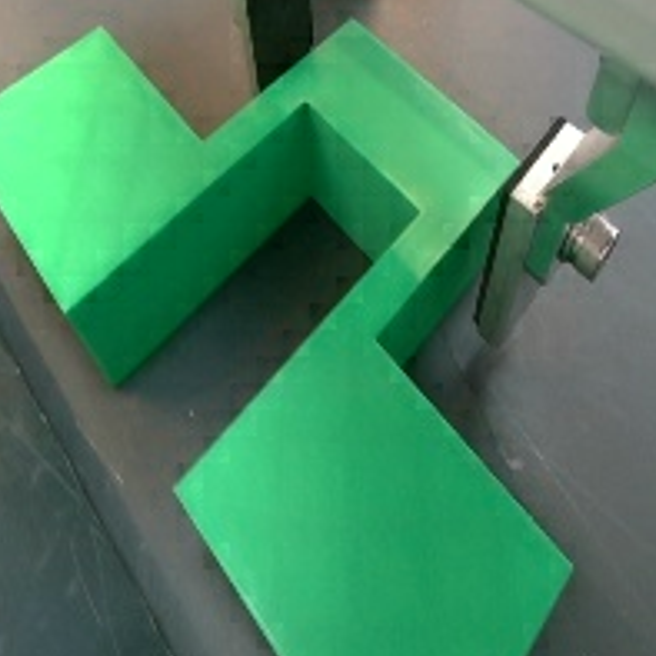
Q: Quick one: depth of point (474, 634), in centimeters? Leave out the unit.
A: 8.9
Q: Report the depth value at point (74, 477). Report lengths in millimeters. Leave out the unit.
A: 122
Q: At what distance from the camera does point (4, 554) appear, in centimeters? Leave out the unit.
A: 11.0
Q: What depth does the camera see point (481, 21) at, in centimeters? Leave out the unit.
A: 19.7
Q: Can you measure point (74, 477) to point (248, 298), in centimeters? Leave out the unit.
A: 5.6
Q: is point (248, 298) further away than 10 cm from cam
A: yes
